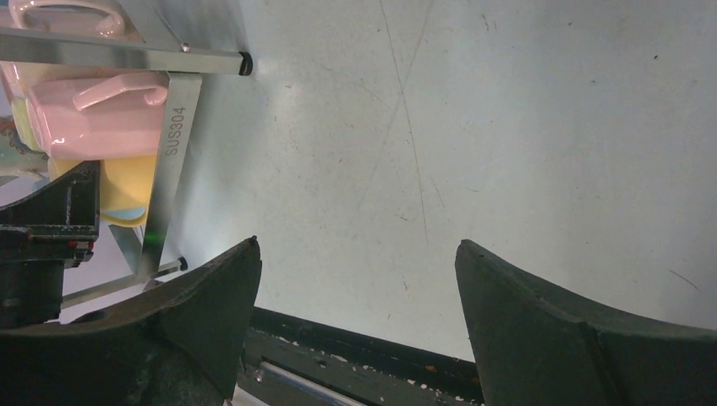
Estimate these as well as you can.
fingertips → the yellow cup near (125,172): 36 cm
